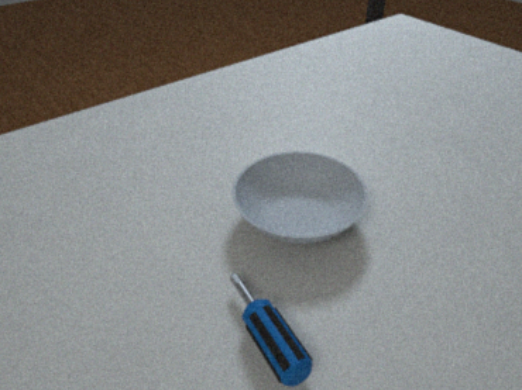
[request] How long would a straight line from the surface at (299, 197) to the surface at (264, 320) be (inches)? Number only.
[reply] 6.0
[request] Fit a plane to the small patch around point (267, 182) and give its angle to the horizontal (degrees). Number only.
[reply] 45
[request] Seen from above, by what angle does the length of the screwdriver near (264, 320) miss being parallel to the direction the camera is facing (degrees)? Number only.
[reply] 28
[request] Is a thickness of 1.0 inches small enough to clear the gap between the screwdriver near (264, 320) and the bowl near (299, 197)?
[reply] Yes.
